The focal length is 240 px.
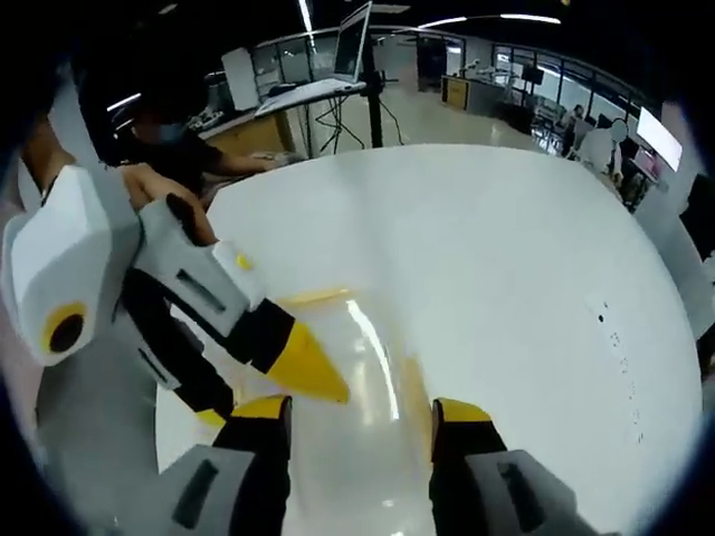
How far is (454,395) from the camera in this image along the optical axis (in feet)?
0.58

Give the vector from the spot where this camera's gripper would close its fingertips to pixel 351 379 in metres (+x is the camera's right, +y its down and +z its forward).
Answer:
(-0.018, 0.026, 0.068)

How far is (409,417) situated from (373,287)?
135 mm

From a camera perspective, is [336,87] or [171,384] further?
[336,87]

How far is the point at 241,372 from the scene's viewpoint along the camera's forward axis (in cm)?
20.3

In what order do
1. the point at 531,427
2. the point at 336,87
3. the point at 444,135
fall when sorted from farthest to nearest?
the point at 444,135 → the point at 336,87 → the point at 531,427

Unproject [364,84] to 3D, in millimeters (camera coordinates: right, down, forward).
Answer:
(12, -473, 398)

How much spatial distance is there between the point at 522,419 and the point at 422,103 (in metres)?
5.29

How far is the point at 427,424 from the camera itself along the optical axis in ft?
0.54

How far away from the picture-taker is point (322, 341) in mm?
219

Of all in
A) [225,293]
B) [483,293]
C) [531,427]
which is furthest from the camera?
[483,293]

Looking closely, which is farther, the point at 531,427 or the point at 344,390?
the point at 531,427

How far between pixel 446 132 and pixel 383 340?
331.6 centimetres

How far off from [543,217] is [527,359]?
0.27 meters

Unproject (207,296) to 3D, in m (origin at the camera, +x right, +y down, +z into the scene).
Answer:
(-0.061, 0.004, 0.081)

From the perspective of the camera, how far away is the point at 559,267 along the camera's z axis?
0.24 m

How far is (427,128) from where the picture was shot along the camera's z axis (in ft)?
8.41

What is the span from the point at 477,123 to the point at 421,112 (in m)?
0.98

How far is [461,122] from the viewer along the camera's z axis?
111.40 inches

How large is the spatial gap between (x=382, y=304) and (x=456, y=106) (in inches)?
206.27

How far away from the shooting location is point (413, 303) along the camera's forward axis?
234 mm

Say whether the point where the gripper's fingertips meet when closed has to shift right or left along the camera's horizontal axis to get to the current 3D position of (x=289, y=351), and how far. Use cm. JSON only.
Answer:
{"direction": "left", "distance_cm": 4.0}

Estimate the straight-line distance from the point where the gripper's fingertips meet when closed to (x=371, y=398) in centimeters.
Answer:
6.9

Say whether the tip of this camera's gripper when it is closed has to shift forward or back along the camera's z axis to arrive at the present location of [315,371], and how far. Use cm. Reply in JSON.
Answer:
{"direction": "back", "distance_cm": 3.0}

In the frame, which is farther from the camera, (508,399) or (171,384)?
(508,399)

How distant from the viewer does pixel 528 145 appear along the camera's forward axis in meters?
2.42

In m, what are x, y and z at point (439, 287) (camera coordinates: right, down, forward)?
(0.085, 0.001, 0.242)
